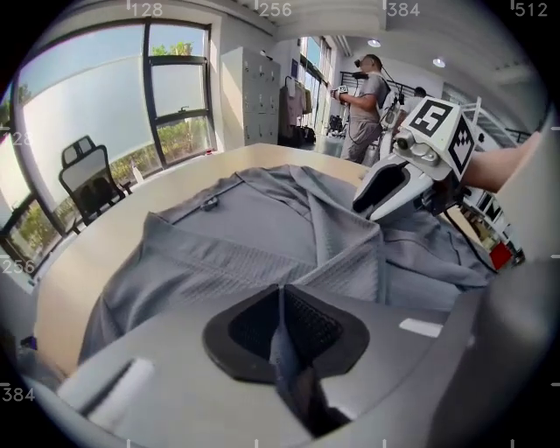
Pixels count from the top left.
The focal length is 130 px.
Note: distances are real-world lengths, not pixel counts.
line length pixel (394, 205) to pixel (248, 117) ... 2010 millimeters
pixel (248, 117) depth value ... 1488 millimeters
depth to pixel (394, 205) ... 131 millimeters
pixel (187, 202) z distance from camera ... 209 millimeters
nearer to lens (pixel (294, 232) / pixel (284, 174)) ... pixel (294, 232)
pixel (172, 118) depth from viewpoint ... 1229 millimeters
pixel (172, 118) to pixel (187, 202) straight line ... 2131 millimeters
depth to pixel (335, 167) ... 391 millimeters
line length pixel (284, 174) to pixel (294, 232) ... 171 millimeters
